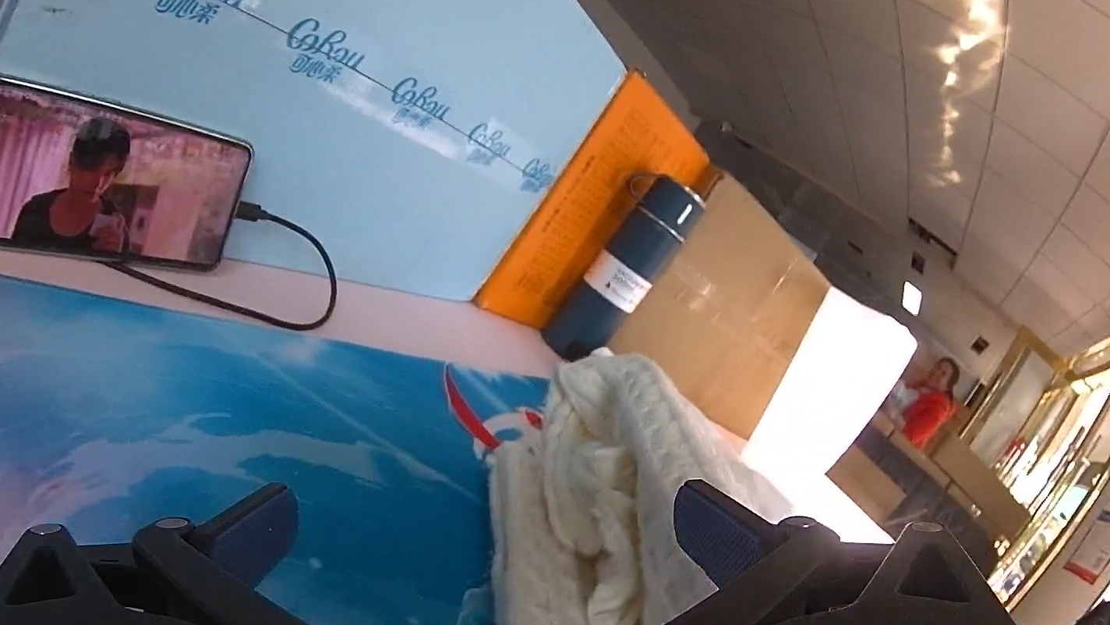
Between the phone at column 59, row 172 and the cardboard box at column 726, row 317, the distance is 744 mm.
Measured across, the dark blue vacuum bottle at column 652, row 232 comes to 64 mm.
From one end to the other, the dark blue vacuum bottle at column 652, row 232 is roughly 218 mm.
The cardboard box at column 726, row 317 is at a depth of 738 mm.
